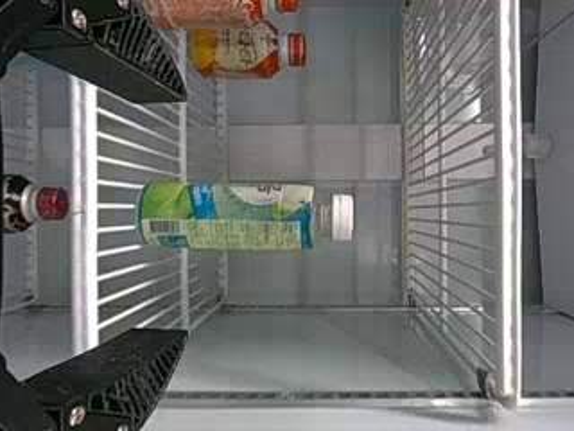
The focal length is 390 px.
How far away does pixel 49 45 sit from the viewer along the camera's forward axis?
129 millimetres

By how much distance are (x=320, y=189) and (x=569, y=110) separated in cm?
35.2

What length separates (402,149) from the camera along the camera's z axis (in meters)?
0.569

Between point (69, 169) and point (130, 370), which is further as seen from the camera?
point (69, 169)

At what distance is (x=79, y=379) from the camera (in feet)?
0.416

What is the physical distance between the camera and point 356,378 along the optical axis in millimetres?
329

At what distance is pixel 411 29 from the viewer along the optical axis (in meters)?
0.552

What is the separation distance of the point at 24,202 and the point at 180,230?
23.1 centimetres

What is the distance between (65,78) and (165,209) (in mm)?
445

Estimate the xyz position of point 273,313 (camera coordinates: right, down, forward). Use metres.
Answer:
(-0.017, 0.139, 0.558)

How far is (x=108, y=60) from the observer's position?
14.2 cm

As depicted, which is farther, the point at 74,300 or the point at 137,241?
the point at 137,241

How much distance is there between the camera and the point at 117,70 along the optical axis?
0.152m

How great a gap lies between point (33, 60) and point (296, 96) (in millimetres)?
336

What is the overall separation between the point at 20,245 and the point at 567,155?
0.793 meters

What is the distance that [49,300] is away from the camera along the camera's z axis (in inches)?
24.87

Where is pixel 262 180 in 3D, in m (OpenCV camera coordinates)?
(-0.035, -0.053, 0.600)

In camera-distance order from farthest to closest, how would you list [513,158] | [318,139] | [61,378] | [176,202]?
[318,139], [176,202], [513,158], [61,378]

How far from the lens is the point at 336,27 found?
59.0 centimetres

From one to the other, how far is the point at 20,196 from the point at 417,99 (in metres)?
0.502

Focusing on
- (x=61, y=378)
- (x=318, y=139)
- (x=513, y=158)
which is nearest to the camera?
(x=61, y=378)

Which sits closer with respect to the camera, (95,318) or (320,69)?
(95,318)

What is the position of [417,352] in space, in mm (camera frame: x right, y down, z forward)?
(132, 139, 382)
